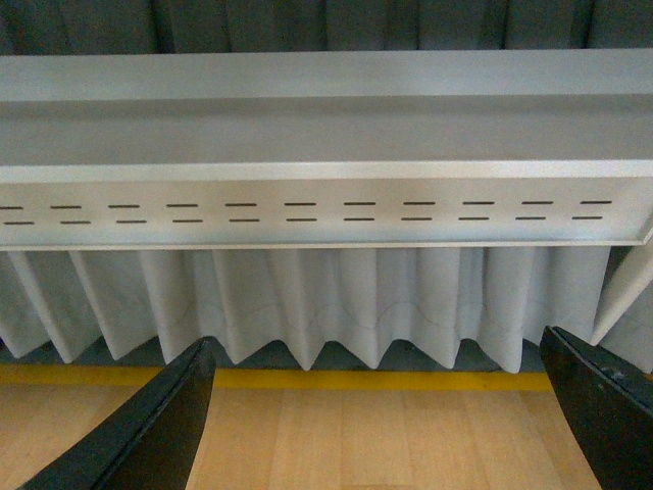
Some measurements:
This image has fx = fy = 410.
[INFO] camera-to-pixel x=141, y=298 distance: 80.6 cm
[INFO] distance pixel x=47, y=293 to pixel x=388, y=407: 69.0 cm
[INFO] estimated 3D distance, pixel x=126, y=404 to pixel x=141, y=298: 80.6 cm
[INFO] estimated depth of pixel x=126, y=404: 7.5 cm
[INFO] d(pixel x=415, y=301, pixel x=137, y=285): 55.0 cm
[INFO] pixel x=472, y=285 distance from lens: 79.0 cm
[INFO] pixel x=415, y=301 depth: 79.5 cm
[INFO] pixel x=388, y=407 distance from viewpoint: 75.2 cm
